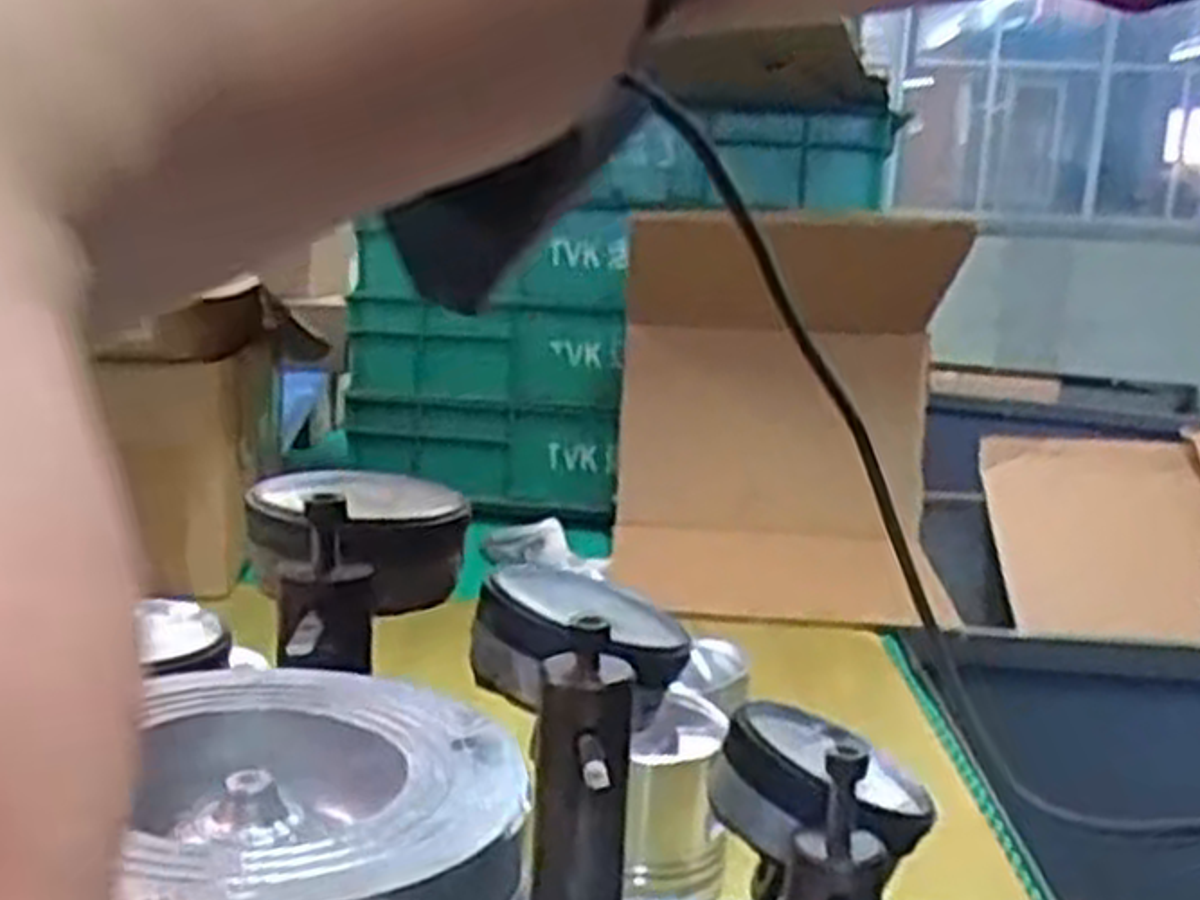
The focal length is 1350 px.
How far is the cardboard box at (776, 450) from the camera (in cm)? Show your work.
Edges: (794, 213), (794, 623)
Physical span ≈ 34.8 cm
Apparent span = 623 − 213 = 410 px
Depth = focal length × physical span / apparent span = 1350 × 34.8 / 410 = 114.6 cm
